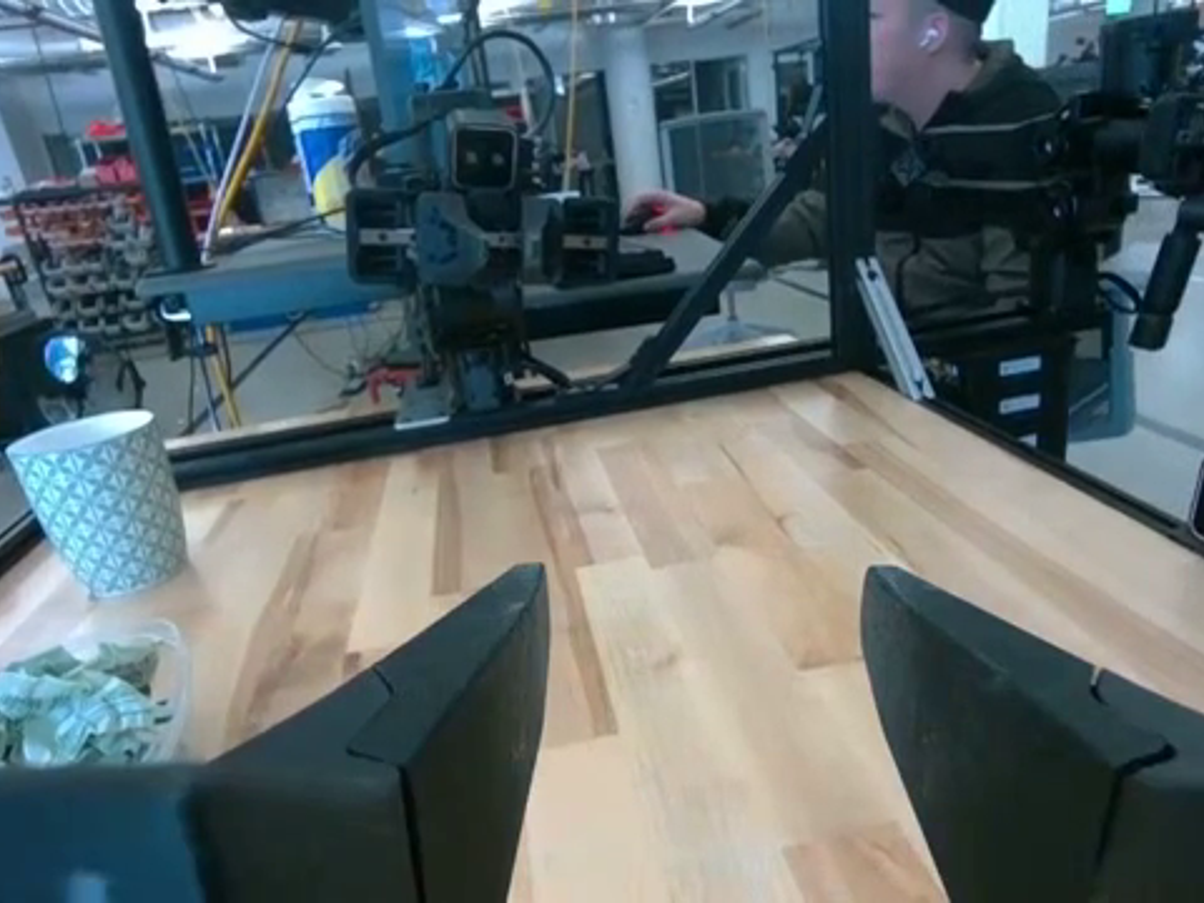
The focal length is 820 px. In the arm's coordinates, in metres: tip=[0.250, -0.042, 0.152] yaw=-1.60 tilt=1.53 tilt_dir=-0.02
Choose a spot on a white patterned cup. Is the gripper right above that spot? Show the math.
White patterned cup: pixel (94, 475)
Going straight down, the gripper lands: below the image
Error right in the image ≈ -0.310 m
Error up in the image ≈ 0.299 m
Image right, in the arm's axes = (cos(yaw), sin(yaw)) = (cos(-1.60), sin(-1.60)) = (-0.029, -1.000)
Image up, in the arm's axes = (-sin(yaw), cos(yaw)) = (1.000, -0.029)
Move = error right × image right + error up × image up = -0.310 × (-0.029, -1.000) + 0.299 × (1.000, -0.029) = (0.308, 0.301) m
Goal = tip + move = (0.250, -0.042) + (0.308, 0.301) = (0.558, 0.259) m
Distance to move = √(0.308² + 0.301²) = 0.431 m
Lined up (within 0.02 m)? 0.431 ≥ 0.02, so no
